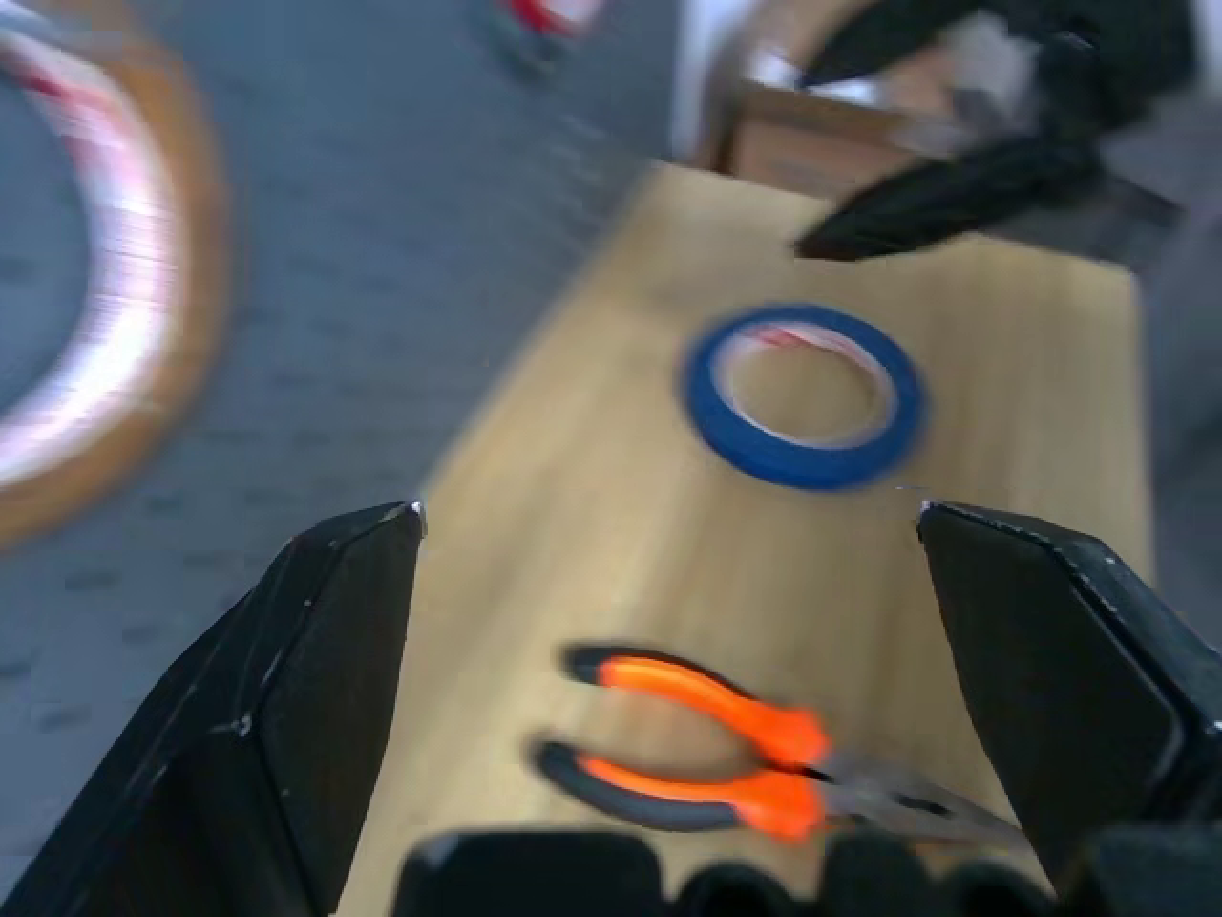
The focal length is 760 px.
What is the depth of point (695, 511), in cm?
31.3
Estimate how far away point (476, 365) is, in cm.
33.7
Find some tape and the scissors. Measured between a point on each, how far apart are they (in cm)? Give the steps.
Tape: pixel (850, 459), depth ≈ 32.2 cm
Scissors: pixel (812, 784), depth ≈ 23.6 cm
Offset across the image ≈ 11.0 cm
Depth offset = 32.2 - 23.6 = 8.6 cm
Total distance = √(offset across the image² + depth offset²) = √(11.0² + 8.6²) = 14.0 cm
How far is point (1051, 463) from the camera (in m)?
0.327
